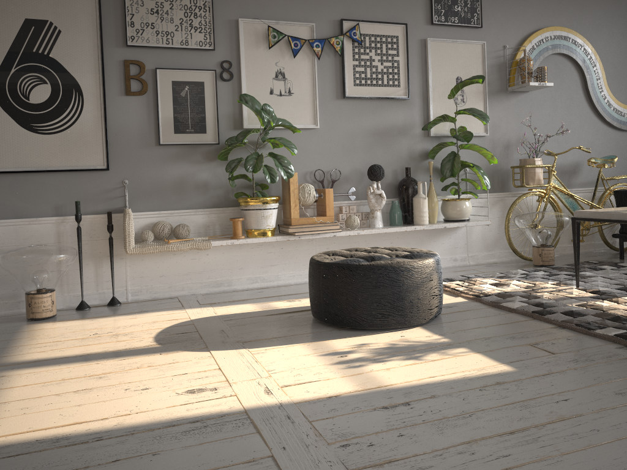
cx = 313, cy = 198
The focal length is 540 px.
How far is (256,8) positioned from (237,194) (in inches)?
54.1

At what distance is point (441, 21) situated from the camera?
176 inches

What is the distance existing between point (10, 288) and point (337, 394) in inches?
99.3

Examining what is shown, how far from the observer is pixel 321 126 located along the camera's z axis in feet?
13.6

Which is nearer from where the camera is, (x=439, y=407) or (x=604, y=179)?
(x=439, y=407)

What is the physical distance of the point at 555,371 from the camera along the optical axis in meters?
2.03

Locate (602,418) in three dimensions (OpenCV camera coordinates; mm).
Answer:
(870, 664, 1628)

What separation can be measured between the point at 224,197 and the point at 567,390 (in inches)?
103

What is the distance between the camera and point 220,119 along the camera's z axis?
3877 mm

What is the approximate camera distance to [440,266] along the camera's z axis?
2.87m

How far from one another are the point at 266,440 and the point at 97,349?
1.32 m

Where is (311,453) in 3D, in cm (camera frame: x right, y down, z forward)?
(-1, 70, 149)

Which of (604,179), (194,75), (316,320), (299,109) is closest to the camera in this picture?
(316,320)

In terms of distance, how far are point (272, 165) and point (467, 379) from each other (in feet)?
7.82

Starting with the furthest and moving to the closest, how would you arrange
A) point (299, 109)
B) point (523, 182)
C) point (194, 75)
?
point (523, 182)
point (299, 109)
point (194, 75)

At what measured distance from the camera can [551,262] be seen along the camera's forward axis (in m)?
4.31

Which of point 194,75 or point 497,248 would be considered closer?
point 194,75

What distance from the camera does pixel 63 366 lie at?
2328 millimetres

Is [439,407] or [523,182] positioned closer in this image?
[439,407]

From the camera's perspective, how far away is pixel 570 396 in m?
1.80

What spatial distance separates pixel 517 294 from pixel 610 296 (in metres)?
0.50

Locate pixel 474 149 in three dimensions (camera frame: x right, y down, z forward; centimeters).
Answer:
(129, -39, 433)

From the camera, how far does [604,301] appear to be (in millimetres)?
3013
